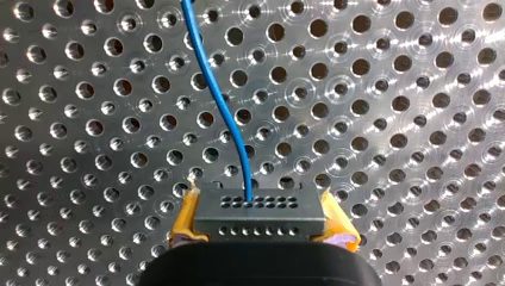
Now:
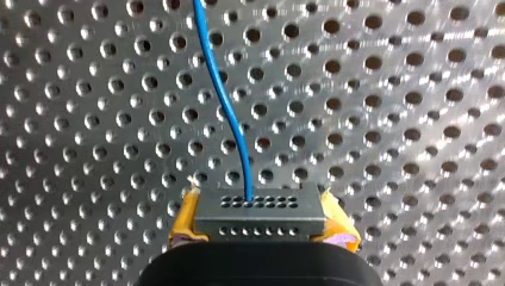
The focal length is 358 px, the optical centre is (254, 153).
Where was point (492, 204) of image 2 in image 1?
[475, 208]
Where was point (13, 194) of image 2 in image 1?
out of view
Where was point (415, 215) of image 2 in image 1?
[400, 221]
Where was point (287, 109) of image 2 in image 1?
[272, 114]
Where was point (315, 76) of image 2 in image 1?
[301, 81]
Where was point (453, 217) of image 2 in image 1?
[437, 222]
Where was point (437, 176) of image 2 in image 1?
[423, 182]
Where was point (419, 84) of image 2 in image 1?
[407, 88]
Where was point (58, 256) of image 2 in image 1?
out of view
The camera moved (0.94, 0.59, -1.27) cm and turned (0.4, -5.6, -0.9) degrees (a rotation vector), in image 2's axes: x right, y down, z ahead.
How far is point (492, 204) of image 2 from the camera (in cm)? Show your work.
In image 1: (475, 208)
Lens distortion: small
Without the rotation = (475, 208) rotated by (-0.4, 5.6, 0.9) degrees = (526, 218)
Shift in x = 526 - 492 = 34 px
Pixels from centre = 526 - 254 = 272 px
Depth = (focal length * move right - pixels from centre * move ahead) / shift = (358 * 0.94 - 272 * (-1.27)) / 34 = (336.52 - (-345.44)) / 34 = 681.96 / 34 = 20.1 cm
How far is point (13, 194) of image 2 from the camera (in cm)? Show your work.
In image 1: out of view, so can't triangulate
Depth ~ 23.8 cm
